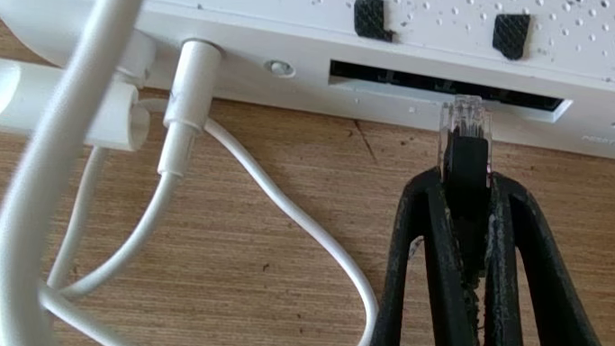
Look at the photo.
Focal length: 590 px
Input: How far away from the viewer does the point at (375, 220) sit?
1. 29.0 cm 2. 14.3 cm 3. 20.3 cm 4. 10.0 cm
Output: 2.
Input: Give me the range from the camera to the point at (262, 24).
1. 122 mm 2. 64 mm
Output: 1.
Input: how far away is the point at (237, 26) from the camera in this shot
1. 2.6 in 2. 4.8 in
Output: 2.
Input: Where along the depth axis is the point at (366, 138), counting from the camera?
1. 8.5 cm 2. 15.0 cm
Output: 2.
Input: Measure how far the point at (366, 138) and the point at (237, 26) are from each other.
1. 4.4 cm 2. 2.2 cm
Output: 1.
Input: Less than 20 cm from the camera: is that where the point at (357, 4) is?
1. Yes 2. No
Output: 1.
